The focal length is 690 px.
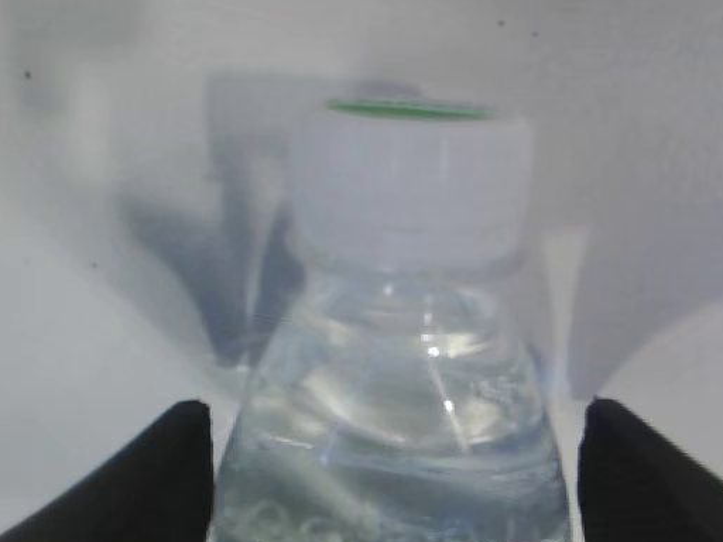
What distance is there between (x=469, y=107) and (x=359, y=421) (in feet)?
0.194

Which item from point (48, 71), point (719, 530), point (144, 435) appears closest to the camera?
point (719, 530)

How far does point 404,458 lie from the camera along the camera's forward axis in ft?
0.414

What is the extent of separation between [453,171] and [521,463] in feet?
0.189

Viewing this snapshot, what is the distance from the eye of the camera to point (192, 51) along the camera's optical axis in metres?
0.121

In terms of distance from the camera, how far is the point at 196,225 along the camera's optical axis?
0.431 feet

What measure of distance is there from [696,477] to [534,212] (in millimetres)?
51

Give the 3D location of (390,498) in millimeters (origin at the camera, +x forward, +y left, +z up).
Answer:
(125, -5, -41)

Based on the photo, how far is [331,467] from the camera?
126 mm

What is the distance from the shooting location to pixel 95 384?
147 mm

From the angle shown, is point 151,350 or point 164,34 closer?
point 164,34

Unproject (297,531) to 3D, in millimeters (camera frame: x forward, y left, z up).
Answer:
(123, 11, -46)

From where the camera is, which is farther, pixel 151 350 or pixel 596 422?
pixel 151 350

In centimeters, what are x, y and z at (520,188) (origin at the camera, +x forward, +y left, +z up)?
(12.2, -2.8, 1.5)

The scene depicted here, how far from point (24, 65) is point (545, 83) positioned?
3.57 inches

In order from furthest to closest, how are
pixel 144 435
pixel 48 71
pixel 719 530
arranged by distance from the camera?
pixel 48 71
pixel 144 435
pixel 719 530

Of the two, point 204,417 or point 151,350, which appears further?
point 151,350

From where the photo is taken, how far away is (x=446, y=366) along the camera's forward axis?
127mm

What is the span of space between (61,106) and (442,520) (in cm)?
10.1

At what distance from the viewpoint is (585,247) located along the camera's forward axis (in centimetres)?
12.4

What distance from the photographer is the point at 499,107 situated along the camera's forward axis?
0.386 ft

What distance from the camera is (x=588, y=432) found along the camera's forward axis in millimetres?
114
